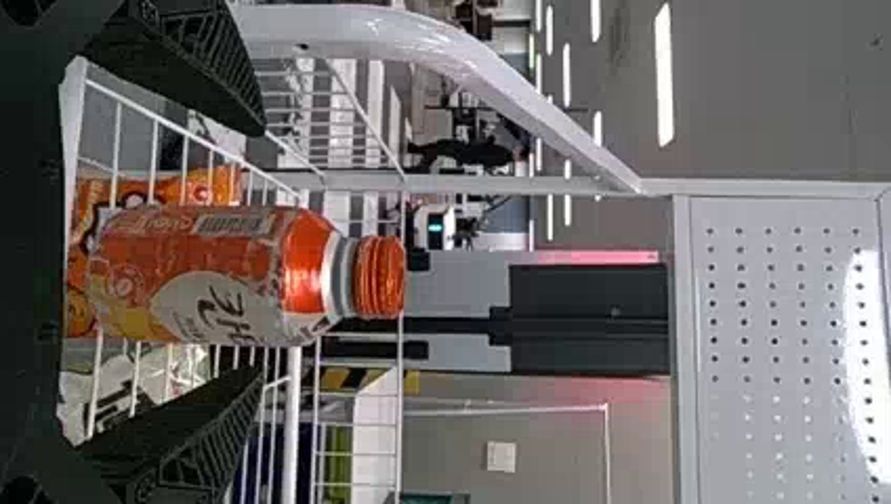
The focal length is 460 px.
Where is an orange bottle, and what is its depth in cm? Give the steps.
Location: (211, 274)
Endpoints: (84, 272), (404, 280)
Apparent size = √((404 − 84)² + (280 − 272)²) = 320 px
Physical size ≈ 13.4 cm
Distance = focal length × physical size ÷ apparent size = 460 × 13.4 ÷ 320 = 19.3 cm
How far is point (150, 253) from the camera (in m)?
0.185
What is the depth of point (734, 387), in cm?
38.6
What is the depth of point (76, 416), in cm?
36.3
